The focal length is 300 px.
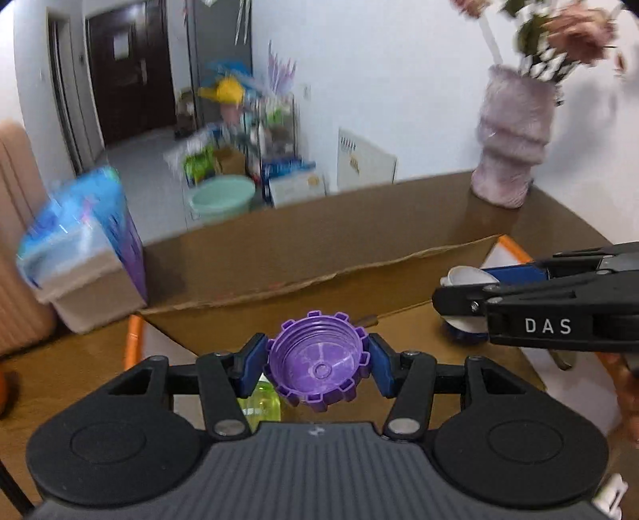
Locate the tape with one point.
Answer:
[465,276]

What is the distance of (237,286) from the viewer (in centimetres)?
30.1

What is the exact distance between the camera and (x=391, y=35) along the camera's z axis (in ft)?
2.599

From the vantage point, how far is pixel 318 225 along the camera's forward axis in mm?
385

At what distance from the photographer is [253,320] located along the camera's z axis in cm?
21.7

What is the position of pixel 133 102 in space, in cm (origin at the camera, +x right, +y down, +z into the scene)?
(-259.0, -229.2, 309.8)

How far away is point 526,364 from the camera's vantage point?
0.721ft

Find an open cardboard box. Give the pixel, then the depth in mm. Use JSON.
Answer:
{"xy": [280, 296], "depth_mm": 212}

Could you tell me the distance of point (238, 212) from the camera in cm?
166.4

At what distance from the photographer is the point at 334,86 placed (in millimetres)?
1226

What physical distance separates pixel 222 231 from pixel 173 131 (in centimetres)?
407.5

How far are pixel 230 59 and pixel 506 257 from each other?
2.762m

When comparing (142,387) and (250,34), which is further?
(250,34)

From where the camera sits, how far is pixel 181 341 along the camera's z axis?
20.6 cm

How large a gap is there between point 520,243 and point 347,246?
265 millimetres

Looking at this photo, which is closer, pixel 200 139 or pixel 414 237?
pixel 414 237

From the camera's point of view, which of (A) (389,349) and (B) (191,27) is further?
(B) (191,27)

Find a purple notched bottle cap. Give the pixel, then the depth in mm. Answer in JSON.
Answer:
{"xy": [316, 352], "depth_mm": 145}

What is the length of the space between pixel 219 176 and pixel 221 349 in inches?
79.00

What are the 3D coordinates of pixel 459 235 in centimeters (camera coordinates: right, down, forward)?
(19.4, -4.4, 37.9)
